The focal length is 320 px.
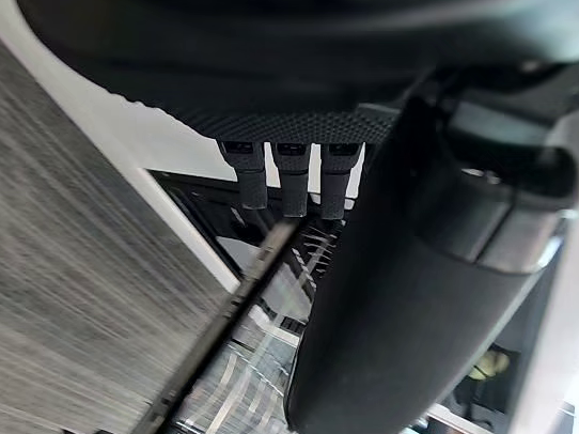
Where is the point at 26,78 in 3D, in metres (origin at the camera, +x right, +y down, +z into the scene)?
(-0.446, -0.234, 0.585)

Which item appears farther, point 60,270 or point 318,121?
point 60,270

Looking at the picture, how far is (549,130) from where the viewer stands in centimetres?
4.4

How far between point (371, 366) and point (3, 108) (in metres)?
0.736

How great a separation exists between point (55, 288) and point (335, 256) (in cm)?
78.0

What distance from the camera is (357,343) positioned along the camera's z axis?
0.059m

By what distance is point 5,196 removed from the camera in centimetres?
58.6

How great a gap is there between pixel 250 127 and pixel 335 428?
75mm

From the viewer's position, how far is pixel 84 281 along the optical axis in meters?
0.710

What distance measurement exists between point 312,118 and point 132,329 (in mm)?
884

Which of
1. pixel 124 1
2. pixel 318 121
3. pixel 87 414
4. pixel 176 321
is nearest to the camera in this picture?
pixel 124 1

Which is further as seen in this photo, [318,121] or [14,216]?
[14,216]

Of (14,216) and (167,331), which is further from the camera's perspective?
(167,331)

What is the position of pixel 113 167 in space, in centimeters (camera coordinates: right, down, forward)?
(-37.5, -10.5, 72.2)

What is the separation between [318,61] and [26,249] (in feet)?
2.473

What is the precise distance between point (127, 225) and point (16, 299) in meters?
0.240

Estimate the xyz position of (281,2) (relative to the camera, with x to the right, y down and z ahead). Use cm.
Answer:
(-0.1, -2.7, 4.2)

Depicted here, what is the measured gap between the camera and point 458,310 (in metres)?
0.050

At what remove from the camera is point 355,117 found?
73mm

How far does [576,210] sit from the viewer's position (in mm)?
173

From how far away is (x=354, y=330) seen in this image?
2.30 inches

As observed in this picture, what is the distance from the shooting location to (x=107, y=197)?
72.0 centimetres

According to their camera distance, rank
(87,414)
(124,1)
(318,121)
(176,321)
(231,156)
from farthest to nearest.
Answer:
1. (176,321)
2. (87,414)
3. (231,156)
4. (318,121)
5. (124,1)
